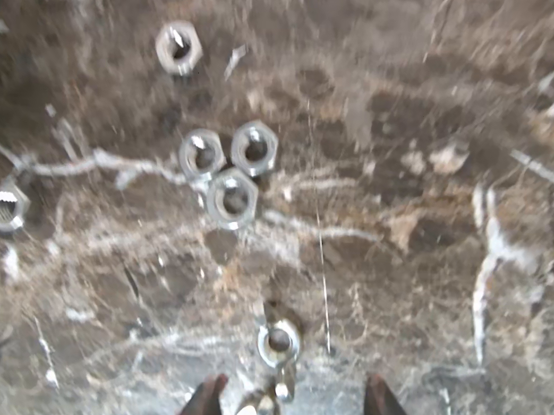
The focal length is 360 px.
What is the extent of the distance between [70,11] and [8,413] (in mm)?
198

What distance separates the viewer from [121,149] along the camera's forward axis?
0.18 meters

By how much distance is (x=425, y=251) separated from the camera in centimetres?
15.7

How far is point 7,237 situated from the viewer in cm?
19.5

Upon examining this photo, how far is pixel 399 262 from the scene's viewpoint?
0.16 meters

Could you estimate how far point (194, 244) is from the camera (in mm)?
177

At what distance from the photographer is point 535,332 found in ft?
0.49

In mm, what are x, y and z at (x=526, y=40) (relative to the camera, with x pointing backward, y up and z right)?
(-152, 69, 111)

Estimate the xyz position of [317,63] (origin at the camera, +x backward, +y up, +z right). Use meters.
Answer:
(-0.169, 0.064, 0.020)

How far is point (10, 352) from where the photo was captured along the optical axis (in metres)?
0.19

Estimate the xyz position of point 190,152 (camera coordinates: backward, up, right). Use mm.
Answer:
(-170, 25, -40)

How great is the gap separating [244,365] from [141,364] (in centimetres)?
5.2

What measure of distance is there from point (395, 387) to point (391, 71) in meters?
0.13

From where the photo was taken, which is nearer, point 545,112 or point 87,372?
point 545,112

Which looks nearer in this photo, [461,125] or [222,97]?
[461,125]

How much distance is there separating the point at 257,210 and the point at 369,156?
5.8 cm

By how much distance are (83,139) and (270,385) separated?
14.9cm

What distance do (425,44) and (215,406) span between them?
15.9 cm

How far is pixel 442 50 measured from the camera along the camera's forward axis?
159 mm

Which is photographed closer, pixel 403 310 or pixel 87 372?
pixel 403 310

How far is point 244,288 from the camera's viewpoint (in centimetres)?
17.2
